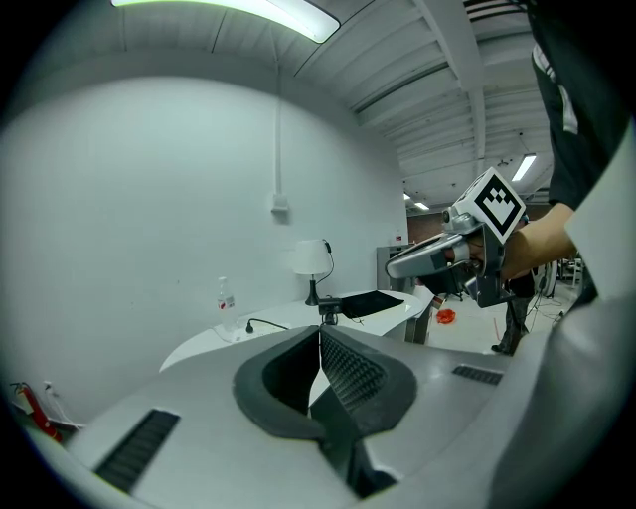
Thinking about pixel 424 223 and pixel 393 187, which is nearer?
pixel 393 187

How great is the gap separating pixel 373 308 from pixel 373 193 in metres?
1.17

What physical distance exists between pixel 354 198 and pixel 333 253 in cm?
52.9

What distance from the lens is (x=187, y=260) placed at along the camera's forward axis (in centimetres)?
54.1

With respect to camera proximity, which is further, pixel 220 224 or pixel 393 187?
pixel 393 187

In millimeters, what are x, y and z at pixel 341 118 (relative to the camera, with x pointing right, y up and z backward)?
(221, 1318, -1147)

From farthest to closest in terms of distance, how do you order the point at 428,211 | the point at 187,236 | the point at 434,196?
the point at 428,211, the point at 434,196, the point at 187,236

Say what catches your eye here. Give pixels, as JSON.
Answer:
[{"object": "table", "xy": [279, 321]}]

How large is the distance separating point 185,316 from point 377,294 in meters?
1.05

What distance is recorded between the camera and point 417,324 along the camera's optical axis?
1.61 m

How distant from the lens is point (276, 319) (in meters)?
0.66

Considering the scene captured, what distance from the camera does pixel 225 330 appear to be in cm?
53.8

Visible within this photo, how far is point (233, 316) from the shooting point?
0.54 meters

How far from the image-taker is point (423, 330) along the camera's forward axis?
1.58 m

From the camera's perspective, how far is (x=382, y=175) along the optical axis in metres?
1.55

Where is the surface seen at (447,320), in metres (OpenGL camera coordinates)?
(2.179, -1.116, -1.943)

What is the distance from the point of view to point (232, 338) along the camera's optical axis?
1.465 ft

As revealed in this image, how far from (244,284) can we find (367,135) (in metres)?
1.92
